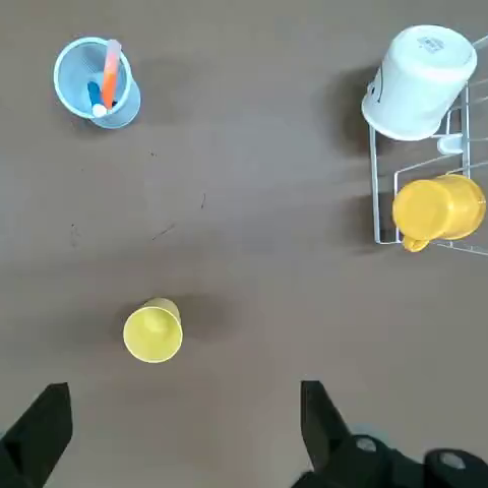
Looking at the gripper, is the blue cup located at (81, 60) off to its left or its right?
Left
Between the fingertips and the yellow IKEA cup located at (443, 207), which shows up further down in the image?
The fingertips
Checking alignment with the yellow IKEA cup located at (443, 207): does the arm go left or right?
Right
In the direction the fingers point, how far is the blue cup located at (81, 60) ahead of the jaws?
Around 34.7 centimetres
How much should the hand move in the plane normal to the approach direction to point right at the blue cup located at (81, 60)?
Left: 14.9 centimetres, up: 24.0 centimetres
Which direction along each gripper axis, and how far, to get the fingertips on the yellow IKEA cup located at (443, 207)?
Right: 24.8 centimetres, up: 6.4 centimetres, forward: 25.8 centimetres
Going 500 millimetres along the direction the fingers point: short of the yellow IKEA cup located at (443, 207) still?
No
